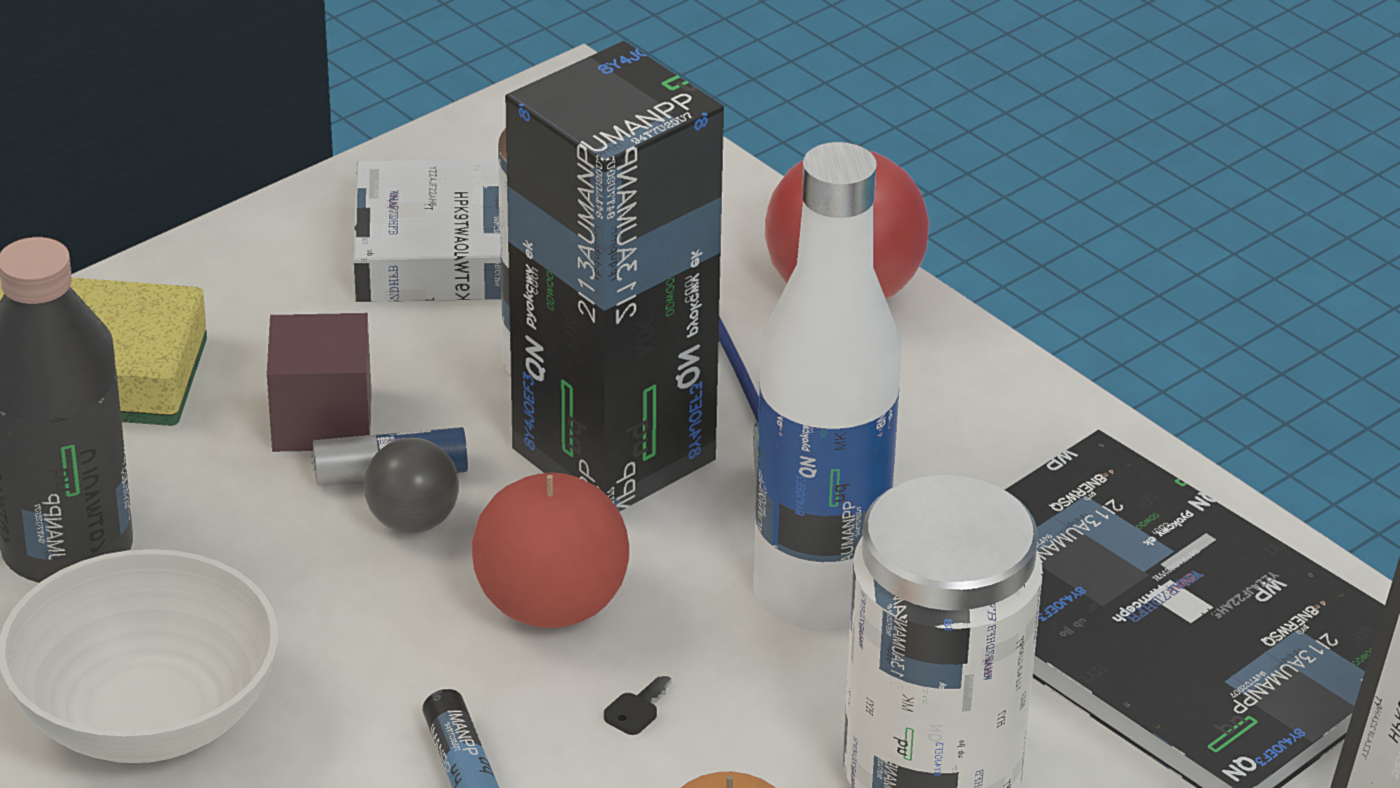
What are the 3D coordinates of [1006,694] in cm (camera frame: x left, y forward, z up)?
(-12.5, 152.5, -12.2)

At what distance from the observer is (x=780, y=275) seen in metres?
1.84

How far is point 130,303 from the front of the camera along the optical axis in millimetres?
1791

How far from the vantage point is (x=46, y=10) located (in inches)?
83.23

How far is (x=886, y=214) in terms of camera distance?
180.3cm

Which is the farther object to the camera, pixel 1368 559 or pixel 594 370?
pixel 1368 559

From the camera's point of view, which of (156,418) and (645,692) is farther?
(156,418)

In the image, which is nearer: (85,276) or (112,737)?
(112,737)

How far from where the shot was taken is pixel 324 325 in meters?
1.76

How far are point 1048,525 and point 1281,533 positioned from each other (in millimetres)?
111

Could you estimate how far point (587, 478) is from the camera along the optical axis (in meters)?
1.72

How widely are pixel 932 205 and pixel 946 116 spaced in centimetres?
13.1

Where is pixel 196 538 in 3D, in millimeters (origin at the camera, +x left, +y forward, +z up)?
(229, 1705, -66)

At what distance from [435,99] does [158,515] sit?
1503 mm

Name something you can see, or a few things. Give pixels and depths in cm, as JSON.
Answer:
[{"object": "key", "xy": [636, 707], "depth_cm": 161.6}, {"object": "bowl", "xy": [139, 653], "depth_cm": 163.6}]

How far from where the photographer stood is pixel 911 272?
1.83 meters

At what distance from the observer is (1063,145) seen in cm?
314.9

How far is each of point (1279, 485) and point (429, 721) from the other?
132.7cm
